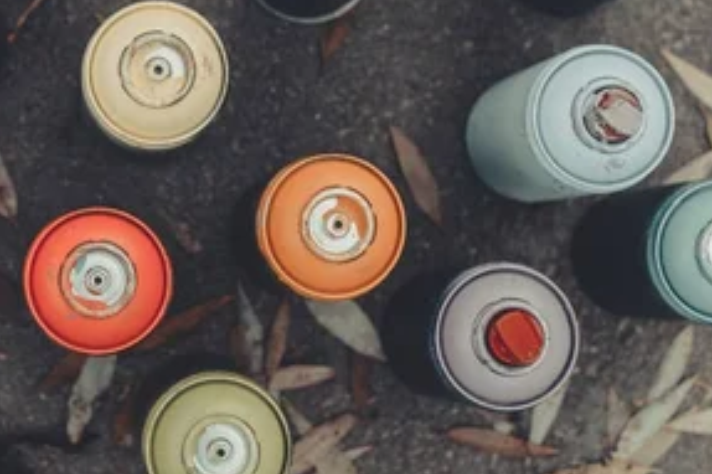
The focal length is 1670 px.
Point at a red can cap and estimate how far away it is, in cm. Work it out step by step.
Position in the image: (97, 281)
Opposite edges: (26, 264), (169, 299)
Size in the image = √((169 - 26)² + (299 - 264)²) = 147 px
Physical size ≈ 6.4 cm
Depth = focal length · physical size / size in the image = 1670 · 6.4 / 147 = 72.7 cm
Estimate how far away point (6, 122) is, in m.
0.83
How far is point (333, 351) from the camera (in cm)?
82.7
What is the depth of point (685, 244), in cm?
73.8
